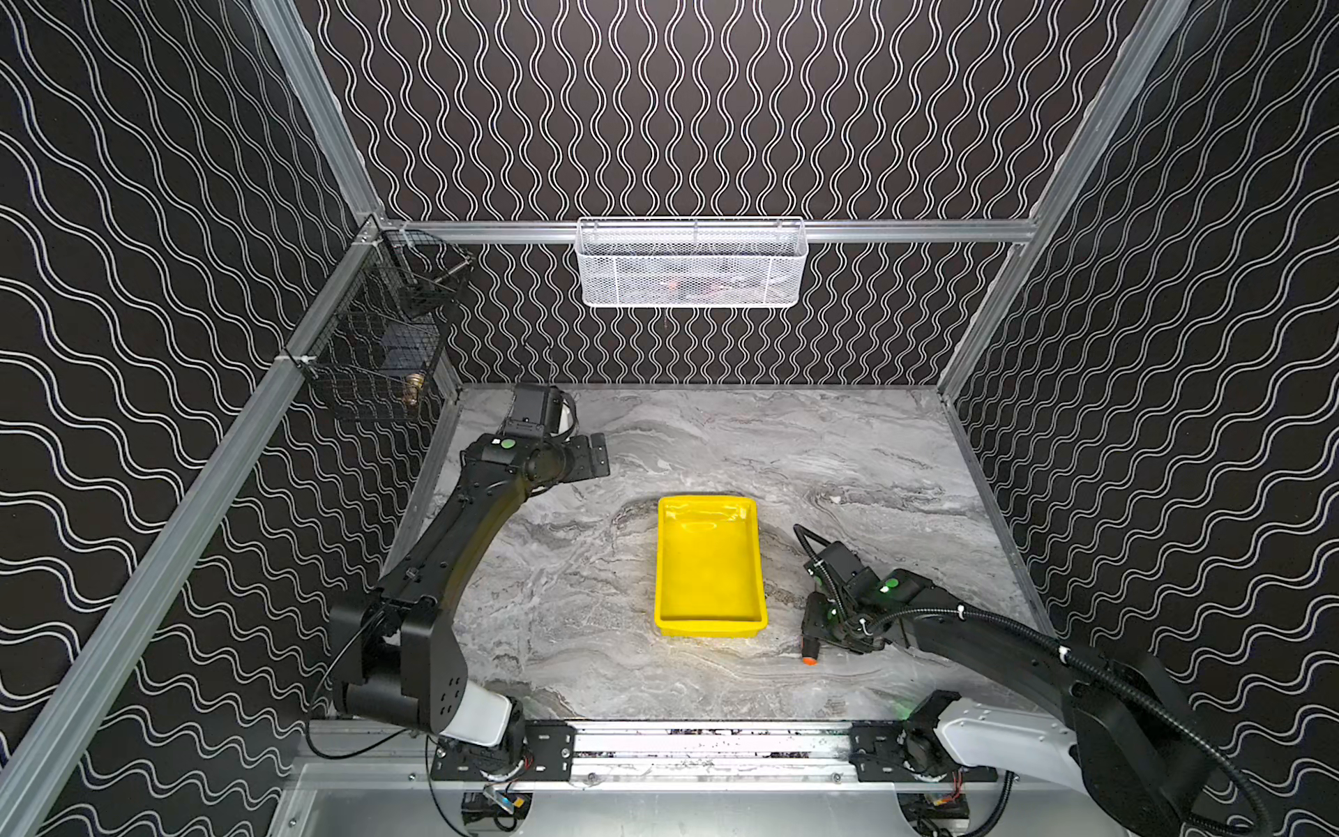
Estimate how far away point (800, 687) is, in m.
0.82
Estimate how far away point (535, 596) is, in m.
0.91
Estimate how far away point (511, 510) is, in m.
0.57
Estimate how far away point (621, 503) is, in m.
1.03
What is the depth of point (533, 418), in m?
0.65
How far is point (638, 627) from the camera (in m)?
0.88
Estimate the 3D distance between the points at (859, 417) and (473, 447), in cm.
87.1
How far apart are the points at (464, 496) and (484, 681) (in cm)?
44.5
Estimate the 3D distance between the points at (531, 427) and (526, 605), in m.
0.40
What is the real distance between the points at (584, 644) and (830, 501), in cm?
53.8
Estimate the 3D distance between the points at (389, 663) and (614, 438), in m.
0.72
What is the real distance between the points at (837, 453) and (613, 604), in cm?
56.3
